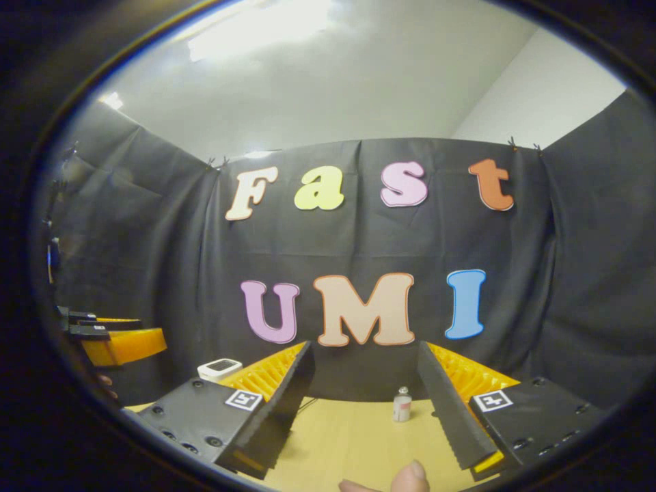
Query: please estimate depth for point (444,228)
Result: ~28.3 inches
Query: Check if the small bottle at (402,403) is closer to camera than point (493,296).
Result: yes
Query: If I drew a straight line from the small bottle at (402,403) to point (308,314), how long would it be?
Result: ~19.9 inches
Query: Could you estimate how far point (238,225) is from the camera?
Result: ~36.5 inches
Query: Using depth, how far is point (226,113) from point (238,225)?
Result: ~58.4 inches
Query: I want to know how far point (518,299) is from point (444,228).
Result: ~17.5 inches
